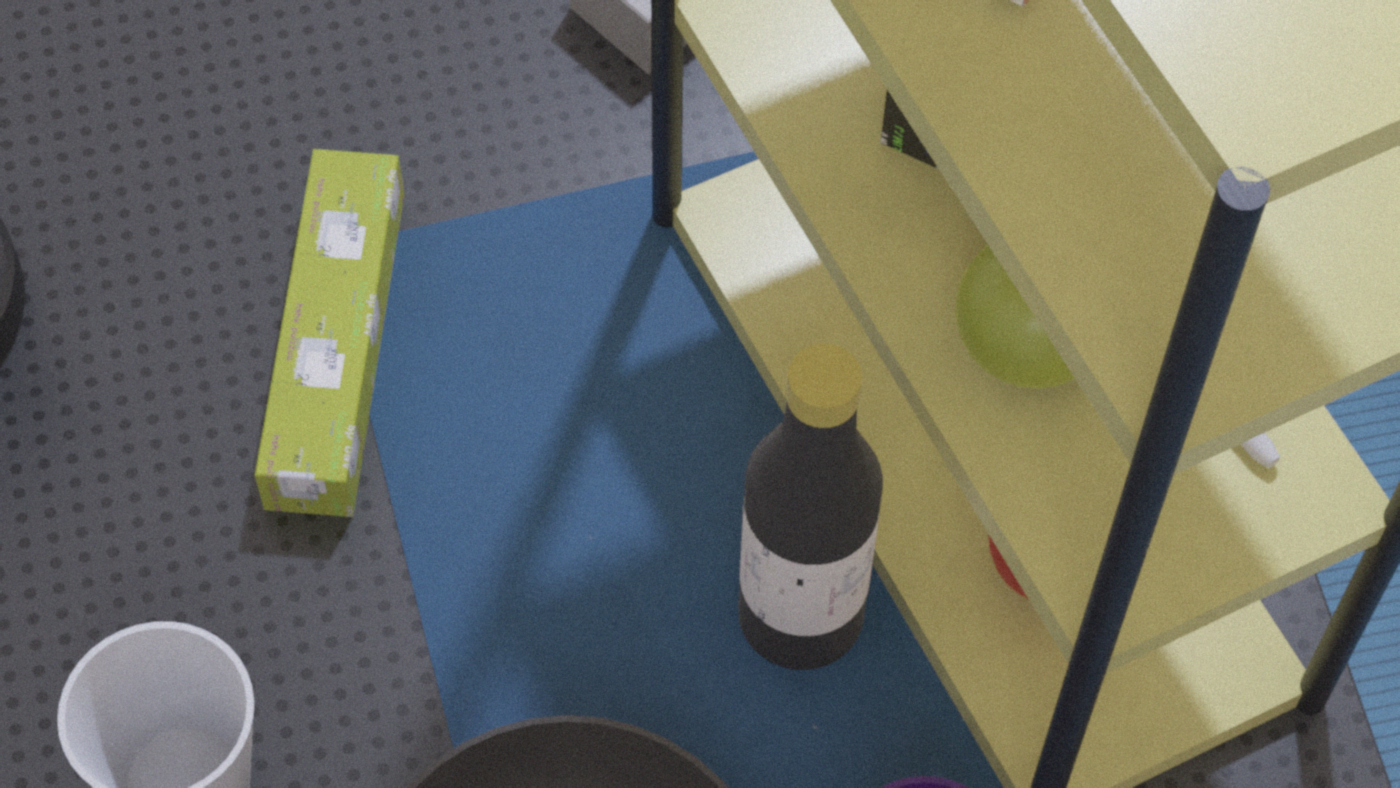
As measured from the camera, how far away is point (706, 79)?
150.8 cm

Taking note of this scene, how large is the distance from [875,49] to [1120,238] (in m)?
0.12

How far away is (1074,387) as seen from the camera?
119.9cm

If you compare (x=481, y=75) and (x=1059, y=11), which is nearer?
(x=1059, y=11)

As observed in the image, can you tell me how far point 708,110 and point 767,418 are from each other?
187 millimetres

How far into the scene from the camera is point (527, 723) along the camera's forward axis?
1.26m

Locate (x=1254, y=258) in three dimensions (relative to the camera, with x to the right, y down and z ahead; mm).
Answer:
(199, -49, 1024)

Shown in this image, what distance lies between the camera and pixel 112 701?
1278 mm

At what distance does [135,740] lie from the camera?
1309mm

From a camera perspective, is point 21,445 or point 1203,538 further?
point 21,445

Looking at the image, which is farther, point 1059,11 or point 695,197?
point 695,197

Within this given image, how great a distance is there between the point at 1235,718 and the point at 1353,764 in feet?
0.20

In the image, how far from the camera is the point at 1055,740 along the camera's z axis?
1189 millimetres

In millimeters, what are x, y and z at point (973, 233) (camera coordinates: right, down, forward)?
(119, -70, 1235)

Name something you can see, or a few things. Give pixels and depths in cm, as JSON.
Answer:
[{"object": "box", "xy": [331, 334], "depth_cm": 138.6}]

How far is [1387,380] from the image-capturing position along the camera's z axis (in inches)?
95.27

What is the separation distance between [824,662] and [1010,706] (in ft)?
0.29

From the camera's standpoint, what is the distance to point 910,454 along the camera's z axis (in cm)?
138.1
